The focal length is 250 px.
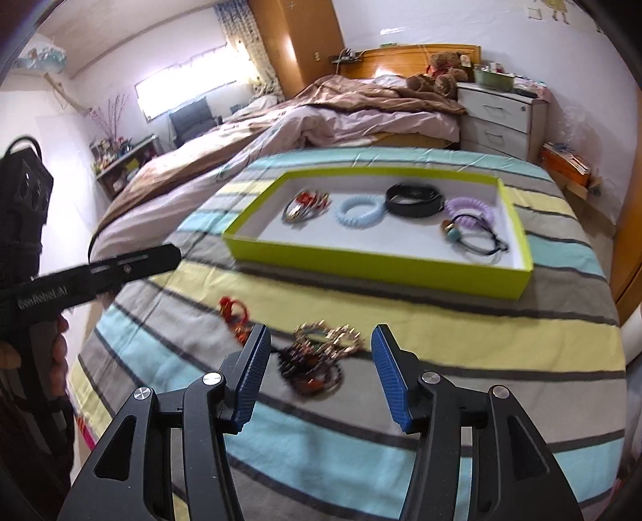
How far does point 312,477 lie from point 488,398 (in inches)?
4.15

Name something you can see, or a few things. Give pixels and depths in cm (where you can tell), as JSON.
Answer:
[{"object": "coiled blue hair tie", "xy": [360, 211]}, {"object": "shallow lime-green box", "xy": [377, 261], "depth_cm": 17.6}, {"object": "purple coil", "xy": [467, 204], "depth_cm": 23.1}, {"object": "black band", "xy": [415, 198]}]

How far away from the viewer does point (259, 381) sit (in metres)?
0.09

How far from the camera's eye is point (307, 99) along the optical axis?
69.25 inches

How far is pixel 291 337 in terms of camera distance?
17.9 cm

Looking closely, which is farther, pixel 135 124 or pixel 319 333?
pixel 135 124

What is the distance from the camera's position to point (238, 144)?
0.85m

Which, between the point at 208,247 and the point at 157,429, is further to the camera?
the point at 208,247

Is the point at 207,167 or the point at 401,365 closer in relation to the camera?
the point at 401,365

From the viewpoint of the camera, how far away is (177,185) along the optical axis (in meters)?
0.71

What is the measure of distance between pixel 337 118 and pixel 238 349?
91.8 cm

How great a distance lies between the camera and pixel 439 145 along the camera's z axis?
3.168ft

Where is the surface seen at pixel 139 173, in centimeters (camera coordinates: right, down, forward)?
(-108.3, -57.7, 111.0)

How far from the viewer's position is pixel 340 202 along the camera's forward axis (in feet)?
0.95

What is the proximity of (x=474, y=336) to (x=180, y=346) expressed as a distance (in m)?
0.24

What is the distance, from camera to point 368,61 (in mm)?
1527

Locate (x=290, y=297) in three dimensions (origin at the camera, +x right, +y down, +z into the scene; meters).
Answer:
(-0.024, 0.024, 0.206)

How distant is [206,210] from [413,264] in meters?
0.34
